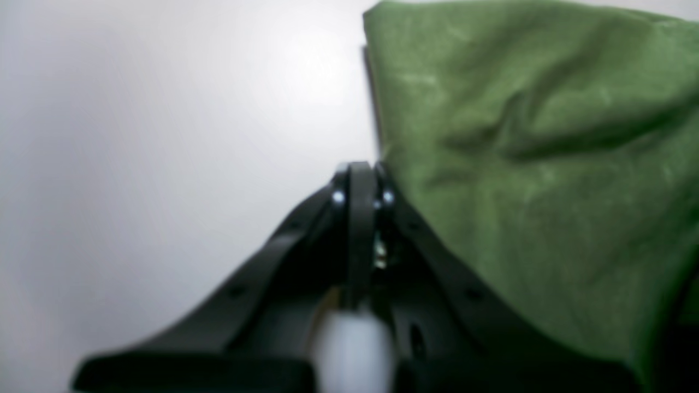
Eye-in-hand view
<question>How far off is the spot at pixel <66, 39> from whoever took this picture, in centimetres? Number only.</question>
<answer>11</answer>
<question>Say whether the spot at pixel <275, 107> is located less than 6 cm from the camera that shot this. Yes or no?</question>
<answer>No</answer>
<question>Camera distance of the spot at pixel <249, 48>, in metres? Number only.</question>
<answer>0.11</answer>
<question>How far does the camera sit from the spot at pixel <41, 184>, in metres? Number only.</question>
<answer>0.11</answer>
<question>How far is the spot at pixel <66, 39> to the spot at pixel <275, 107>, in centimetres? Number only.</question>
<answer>8</answer>
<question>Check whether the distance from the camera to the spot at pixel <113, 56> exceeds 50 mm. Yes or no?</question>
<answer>Yes</answer>
